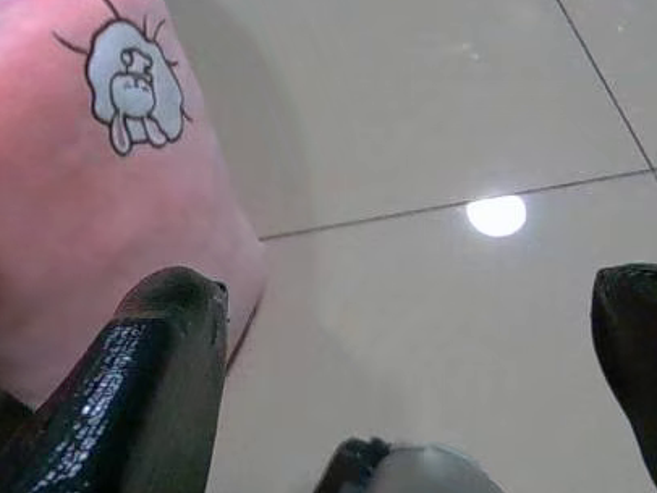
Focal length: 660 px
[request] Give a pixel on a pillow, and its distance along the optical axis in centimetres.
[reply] x=52, y=183, 34.2 cm
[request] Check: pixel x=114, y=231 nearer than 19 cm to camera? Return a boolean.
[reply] false
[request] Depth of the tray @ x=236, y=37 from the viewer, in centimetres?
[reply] no tray visible
